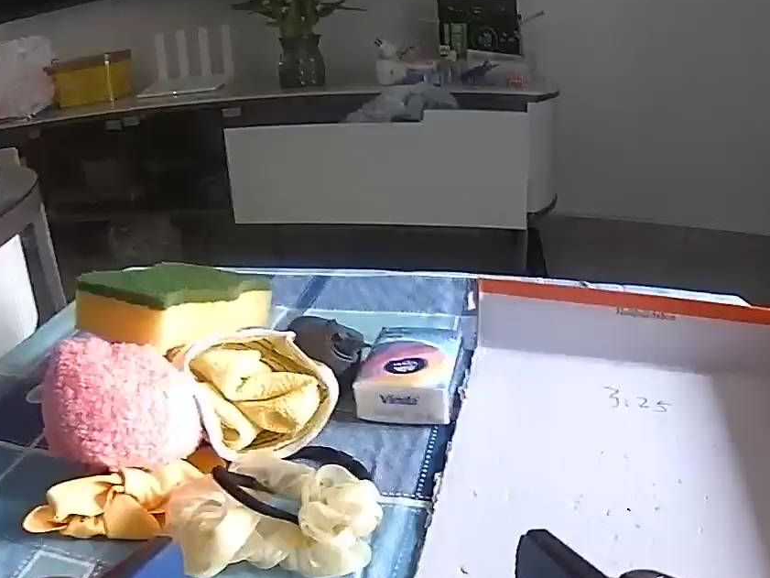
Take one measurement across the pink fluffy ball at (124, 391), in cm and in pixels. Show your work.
Physical size ≈ 5.7 cm
Opposite edges: (110, 468), (134, 344)
Apparent size = sqrt((134 - 110)^2 + (468 - 344)^2) = 126 px
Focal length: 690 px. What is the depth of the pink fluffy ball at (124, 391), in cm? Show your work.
Depth = focal length * physical size / apparent size = 690 * 5.7 / 126 = 31.2 cm
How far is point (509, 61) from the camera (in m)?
1.313
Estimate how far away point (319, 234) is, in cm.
168.9
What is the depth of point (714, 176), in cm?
149.0
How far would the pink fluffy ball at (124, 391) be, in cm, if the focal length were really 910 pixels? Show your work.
Depth = focal length * physical size / apparent size = 910 * 5.7 / 126 = 41.2 cm
